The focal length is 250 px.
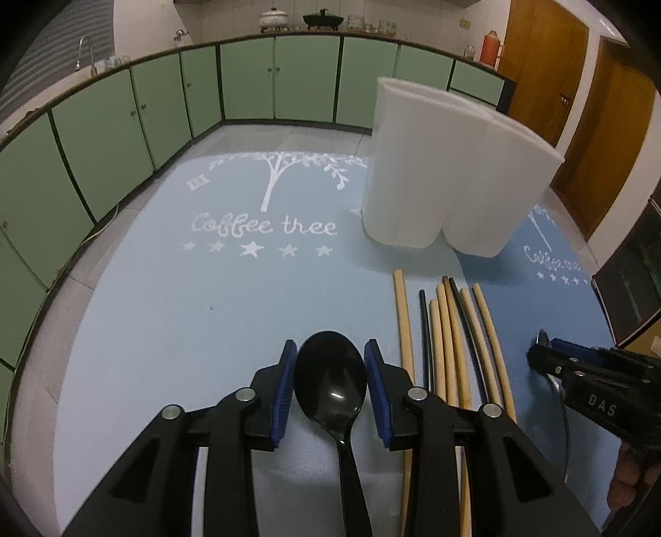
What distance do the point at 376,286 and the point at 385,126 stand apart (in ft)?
0.356

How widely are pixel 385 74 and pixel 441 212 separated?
167.7cm

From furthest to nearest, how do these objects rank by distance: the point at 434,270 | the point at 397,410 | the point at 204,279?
the point at 434,270
the point at 204,279
the point at 397,410

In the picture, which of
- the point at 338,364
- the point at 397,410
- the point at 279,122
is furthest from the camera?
the point at 279,122

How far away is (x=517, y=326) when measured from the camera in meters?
0.165

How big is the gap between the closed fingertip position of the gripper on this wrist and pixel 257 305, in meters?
0.060

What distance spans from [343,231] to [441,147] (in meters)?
0.107

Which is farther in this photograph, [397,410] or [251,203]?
[251,203]

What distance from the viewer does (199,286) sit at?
0.545 feet

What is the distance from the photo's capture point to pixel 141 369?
12.4cm

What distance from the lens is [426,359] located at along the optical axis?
0.146 meters

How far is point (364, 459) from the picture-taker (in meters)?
0.109

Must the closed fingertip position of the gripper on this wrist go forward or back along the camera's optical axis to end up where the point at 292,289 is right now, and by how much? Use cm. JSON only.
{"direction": "forward", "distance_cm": 4.0}

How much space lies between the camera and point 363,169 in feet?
0.886

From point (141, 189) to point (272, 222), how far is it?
147.7 centimetres

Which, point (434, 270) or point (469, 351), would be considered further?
point (434, 270)

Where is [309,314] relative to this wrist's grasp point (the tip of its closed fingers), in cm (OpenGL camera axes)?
(-1.3, 1.3, -3.0)

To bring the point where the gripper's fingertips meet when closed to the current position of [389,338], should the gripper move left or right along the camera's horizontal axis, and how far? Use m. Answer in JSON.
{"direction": "right", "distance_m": 0.037}

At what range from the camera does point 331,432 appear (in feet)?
0.301

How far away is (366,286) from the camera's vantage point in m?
0.177

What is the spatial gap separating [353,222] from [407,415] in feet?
0.573

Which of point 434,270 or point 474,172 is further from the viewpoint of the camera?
point 434,270

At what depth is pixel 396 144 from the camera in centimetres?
13.4

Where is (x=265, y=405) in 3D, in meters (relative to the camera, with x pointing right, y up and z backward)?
(-0.020, -0.038, -0.069)

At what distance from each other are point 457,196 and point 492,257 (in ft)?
0.266

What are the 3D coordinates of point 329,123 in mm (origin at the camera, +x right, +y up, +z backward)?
(-6, 1157, -1600)

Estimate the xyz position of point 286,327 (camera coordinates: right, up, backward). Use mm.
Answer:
(-27, -29, -154)
